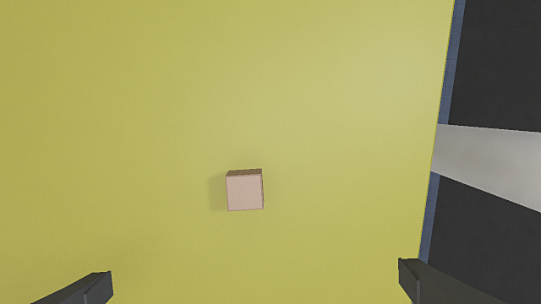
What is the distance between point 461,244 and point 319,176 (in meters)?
0.73

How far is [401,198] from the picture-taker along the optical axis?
0.987 ft

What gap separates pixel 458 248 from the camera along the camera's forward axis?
2.832 ft

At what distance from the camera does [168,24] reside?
282 mm

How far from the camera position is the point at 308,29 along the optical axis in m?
0.28

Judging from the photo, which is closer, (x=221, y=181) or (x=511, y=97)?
(x=221, y=181)

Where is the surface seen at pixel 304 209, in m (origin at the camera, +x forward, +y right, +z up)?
(0.301, 0.029, -0.050)

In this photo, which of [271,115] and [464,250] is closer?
[271,115]

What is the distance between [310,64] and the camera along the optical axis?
0.941ft

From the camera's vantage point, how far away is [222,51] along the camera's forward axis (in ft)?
0.94

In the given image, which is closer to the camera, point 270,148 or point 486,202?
point 270,148

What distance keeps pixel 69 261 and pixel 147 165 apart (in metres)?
0.11

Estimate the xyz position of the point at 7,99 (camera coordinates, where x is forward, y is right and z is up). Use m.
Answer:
(0.288, -0.217, 0.043)

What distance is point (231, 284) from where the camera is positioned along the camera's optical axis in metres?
0.31

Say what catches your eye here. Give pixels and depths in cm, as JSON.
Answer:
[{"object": "block", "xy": [244, 189], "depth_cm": 27.0}]

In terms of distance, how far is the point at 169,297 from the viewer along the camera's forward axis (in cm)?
31.0

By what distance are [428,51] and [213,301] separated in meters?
0.28

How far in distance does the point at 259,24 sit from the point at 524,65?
656 mm
